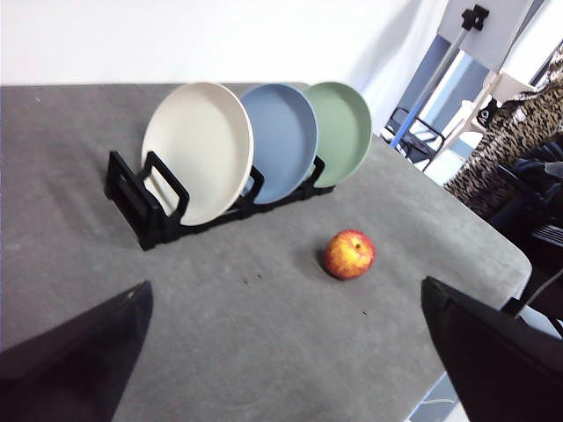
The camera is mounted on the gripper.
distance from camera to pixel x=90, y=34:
72.6 cm
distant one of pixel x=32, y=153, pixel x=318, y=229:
pixel x=318, y=229
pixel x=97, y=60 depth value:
76.9 cm
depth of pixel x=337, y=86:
74.2 cm
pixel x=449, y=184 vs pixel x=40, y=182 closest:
pixel x=40, y=182
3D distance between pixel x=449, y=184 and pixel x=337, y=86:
120.0 cm
